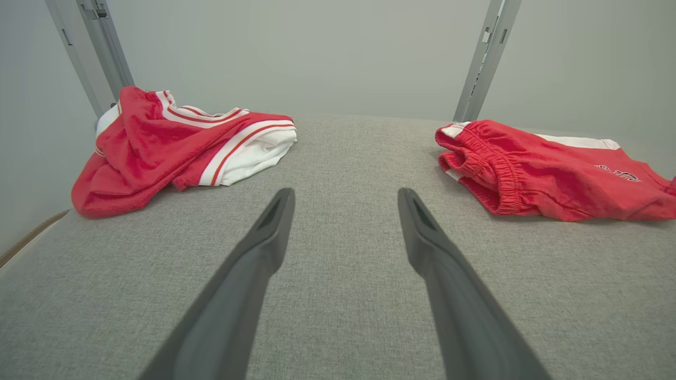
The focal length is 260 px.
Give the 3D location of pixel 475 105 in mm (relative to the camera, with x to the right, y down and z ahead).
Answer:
(415, -236, 777)

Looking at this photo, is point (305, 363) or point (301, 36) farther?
point (301, 36)

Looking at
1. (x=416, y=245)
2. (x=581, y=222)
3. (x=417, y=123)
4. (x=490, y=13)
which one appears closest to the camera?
(x=416, y=245)

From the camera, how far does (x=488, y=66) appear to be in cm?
70.8

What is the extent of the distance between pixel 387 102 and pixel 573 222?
595 mm

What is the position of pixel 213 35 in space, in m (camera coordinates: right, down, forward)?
(-0.329, -0.389, 0.668)

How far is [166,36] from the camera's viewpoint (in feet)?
2.184

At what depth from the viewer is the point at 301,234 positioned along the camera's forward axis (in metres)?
0.234

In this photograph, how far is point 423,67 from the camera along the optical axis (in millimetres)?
712

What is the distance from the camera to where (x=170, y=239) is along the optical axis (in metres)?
0.226

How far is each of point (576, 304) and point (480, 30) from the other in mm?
698

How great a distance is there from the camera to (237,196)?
270 millimetres

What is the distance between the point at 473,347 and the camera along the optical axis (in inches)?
2.09

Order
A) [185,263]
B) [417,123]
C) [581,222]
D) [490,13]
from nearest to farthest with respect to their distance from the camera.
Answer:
[185,263] → [581,222] → [417,123] → [490,13]

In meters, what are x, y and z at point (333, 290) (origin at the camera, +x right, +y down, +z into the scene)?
(-0.003, 0.082, 0.197)

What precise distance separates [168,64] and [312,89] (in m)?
0.411

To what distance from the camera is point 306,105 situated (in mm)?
781

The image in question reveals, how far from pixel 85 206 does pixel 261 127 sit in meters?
0.189

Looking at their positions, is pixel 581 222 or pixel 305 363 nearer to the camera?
pixel 305 363

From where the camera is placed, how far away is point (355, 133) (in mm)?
392

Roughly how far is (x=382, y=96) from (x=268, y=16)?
1.211 feet

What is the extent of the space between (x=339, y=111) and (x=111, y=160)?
0.613 m

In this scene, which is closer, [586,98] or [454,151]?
[454,151]
